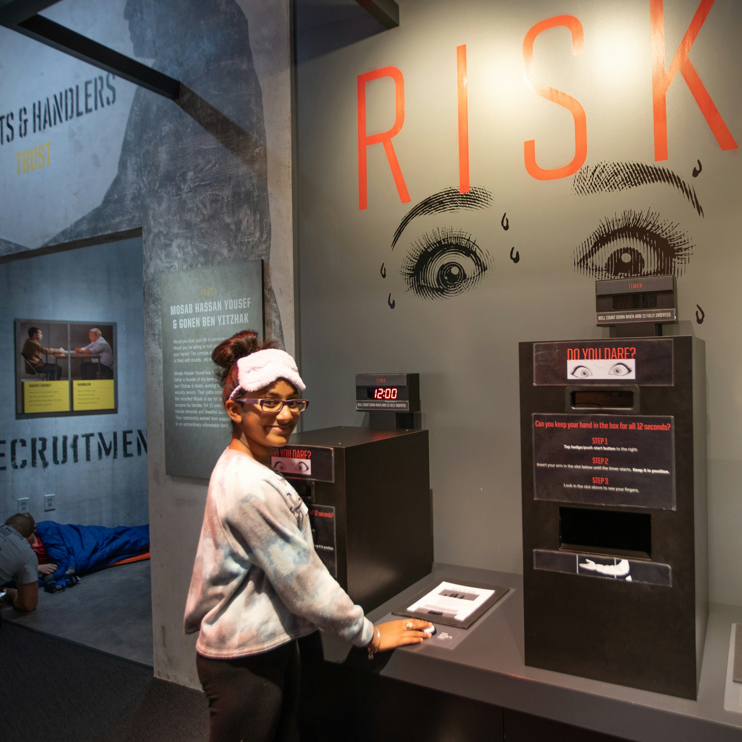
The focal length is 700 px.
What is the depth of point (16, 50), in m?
3.03
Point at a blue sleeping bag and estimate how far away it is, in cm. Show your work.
Position in the image: (90, 544)
Edge pixels: (44, 545), (148, 543)
Span in pixels = √((148 - 44)² + (545 - 543)²) = 104 px
Real span ≈ 59.2 cm
Distance from the camera = focal length × real span / span in pixels = 700 × 59.2 / 104 = 398.5 cm
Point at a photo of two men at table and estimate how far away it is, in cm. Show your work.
Position in the image: (58, 353)
Edge pixels: (20, 346), (113, 353)
Span in pixels = √((113 - 20)² + (353 - 346)²) = 93 px
Real span ≈ 56.4 cm
Distance from the camera = focal length × real span / span in pixels = 700 × 56.4 / 93 = 424.5 cm
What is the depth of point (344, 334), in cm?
208.7
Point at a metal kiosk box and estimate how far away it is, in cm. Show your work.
Position in the image: (614, 509)
Edge pixels: (607, 339), (620, 683)
Span in pixels = √((620 - 607)² + (683 - 339)²) = 344 px
Real span ≈ 67.6 cm
Distance from the camera = focal length × real span / span in pixels = 700 × 67.6 / 344 = 137.6 cm
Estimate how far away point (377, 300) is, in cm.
203.2
